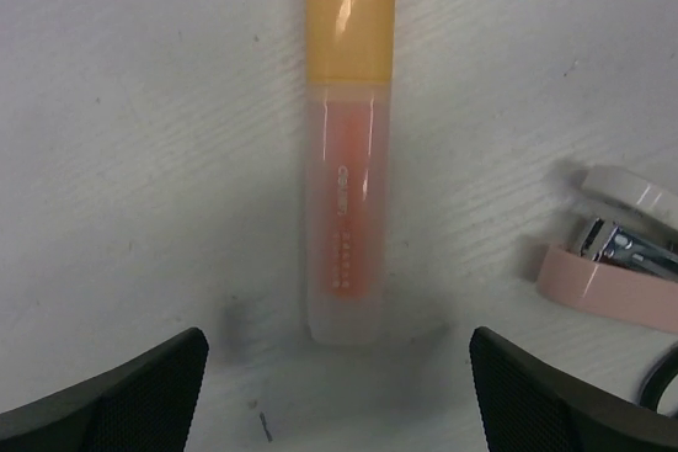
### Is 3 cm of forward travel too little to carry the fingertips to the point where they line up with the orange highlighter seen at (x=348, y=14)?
yes

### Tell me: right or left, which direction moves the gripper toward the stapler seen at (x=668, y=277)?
right

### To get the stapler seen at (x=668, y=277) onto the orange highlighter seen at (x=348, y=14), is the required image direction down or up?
up

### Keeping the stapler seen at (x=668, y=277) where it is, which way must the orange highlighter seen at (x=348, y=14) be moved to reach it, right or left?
right

